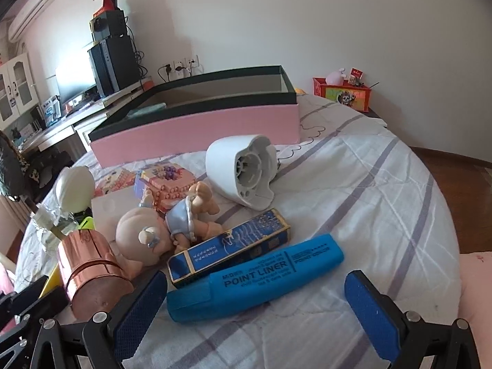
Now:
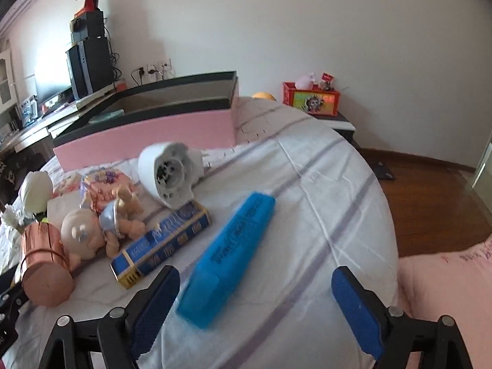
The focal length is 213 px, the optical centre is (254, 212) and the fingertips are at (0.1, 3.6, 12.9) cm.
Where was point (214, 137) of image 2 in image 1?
[276, 132]
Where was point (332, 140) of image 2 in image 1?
[391, 140]
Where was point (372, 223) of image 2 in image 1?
[440, 224]
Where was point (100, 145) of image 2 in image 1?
[143, 139]
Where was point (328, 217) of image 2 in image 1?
[406, 218]
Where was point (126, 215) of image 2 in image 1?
[196, 215]
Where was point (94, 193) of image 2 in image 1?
[156, 191]
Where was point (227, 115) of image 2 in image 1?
[293, 110]
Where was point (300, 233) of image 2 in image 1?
[385, 234]
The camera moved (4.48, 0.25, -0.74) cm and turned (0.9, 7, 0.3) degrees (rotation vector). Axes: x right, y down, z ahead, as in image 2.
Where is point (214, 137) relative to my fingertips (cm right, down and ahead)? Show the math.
Same point in image 1: (276, 132)
Lens distortion: too large to triangulate
Depth ~ 22.6 cm
Right of the camera ~ -4.5 cm
Down from the camera ~ -8.4 cm
From the fingertips = (right, down, depth) - fingertips = (-4.5, -8.4, 22.6) - (0.1, 3.6, 12.9) = (-4.6, -12.0, 9.7) cm
Is that point where the fingertips would close? no
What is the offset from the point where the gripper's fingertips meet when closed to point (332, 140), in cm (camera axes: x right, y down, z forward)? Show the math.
Same point in image 1: (391, 140)
Lens distortion: too large to triangulate
Depth ~ 24.5 cm
Right of the camera ~ 9.8 cm
Down from the camera ~ -9.0 cm
From the fingertips = (right, down, depth) - fingertips = (9.8, -9.0, 24.5) - (0.1, 3.6, 12.9) = (9.7, -12.6, 11.6) cm
Is that point where the fingertips would close? no
